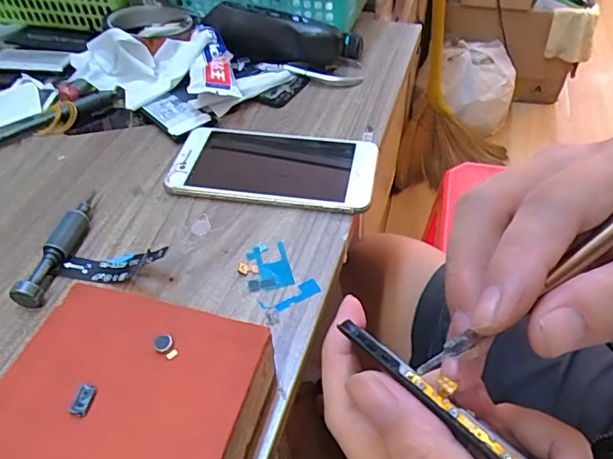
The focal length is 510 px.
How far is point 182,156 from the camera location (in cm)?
40.0

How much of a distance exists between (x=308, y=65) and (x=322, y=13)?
0.190 feet

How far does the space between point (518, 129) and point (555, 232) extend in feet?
5.327

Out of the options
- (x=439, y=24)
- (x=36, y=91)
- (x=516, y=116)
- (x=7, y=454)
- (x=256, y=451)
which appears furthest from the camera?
(x=516, y=116)

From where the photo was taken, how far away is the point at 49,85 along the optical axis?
0.483m

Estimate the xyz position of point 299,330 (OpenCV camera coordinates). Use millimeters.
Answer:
(-4, 59, 298)

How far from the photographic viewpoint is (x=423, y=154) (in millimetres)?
1462

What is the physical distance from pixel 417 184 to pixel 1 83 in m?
1.161

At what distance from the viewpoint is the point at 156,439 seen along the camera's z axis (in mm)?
217

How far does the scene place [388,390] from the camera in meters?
0.165

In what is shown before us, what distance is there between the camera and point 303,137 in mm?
416

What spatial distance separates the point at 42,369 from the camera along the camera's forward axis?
239mm

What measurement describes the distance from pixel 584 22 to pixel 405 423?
1.655 meters

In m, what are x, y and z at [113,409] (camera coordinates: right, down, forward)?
(-0.086, 0.081, 0.226)

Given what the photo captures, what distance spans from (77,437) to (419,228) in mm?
1385

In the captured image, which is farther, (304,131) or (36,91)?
(36,91)

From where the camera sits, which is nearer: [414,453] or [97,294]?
[414,453]

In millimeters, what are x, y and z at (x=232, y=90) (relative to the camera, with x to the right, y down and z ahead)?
(-63, -118, 431)

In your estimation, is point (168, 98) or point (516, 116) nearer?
point (168, 98)

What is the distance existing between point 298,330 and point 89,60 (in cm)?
36.3

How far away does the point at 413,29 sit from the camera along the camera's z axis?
1.792 feet

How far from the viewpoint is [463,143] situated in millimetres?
1511

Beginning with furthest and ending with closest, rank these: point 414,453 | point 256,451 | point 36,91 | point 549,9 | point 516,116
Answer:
point 516,116 → point 549,9 → point 36,91 → point 256,451 → point 414,453
